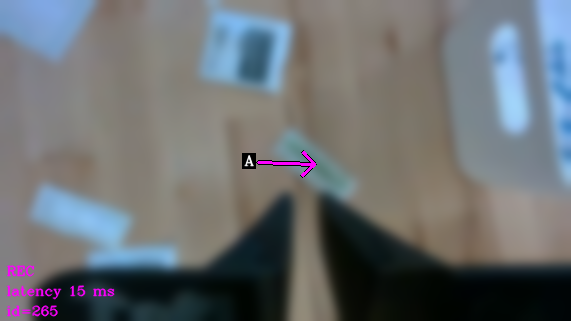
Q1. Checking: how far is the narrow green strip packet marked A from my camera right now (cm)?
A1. 20.2

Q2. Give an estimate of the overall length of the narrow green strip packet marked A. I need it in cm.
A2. 6.2

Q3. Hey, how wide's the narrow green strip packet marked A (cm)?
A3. 2.2

